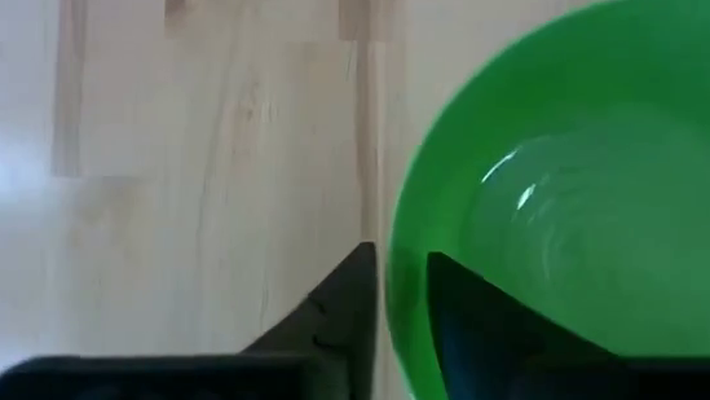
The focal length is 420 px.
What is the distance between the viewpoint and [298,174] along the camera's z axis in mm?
143

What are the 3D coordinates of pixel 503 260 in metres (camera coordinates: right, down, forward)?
(0.045, 0.018, 0.127)

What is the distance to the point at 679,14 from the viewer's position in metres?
0.099

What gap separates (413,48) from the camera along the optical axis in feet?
0.453

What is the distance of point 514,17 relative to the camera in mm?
133

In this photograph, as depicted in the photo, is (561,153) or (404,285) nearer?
(404,285)

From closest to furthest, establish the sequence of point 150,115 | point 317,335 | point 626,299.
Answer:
point 317,335, point 626,299, point 150,115

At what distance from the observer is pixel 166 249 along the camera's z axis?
0.494 feet

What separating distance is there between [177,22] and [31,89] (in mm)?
64

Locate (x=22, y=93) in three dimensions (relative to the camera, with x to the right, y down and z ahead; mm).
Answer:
(-128, -41, 162)

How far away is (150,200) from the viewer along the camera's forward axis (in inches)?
5.99

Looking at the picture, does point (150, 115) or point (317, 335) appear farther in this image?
point (150, 115)

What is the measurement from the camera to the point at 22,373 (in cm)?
3.7

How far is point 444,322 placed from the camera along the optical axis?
87 millimetres

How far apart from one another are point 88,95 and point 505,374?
16.9 cm

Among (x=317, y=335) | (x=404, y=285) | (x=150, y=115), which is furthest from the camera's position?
(x=150, y=115)

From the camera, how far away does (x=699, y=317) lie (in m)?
0.120

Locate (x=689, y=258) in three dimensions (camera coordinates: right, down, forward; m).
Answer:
(0.099, 0.017, 0.121)

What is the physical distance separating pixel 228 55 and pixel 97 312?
10.5cm

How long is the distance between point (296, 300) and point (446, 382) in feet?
0.220

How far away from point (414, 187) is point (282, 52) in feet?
0.236

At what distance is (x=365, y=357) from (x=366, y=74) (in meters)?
0.092

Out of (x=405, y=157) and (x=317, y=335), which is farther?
(x=405, y=157)
